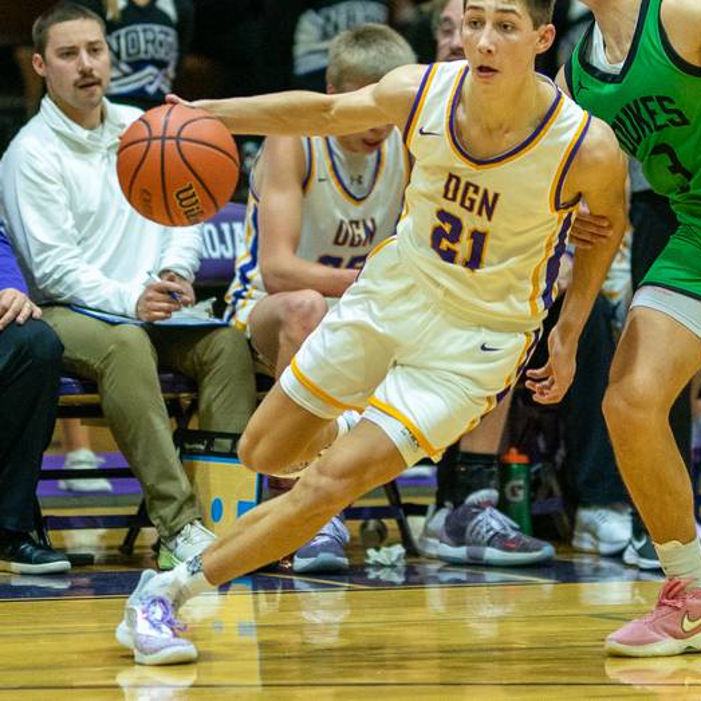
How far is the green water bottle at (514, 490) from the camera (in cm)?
1376.6
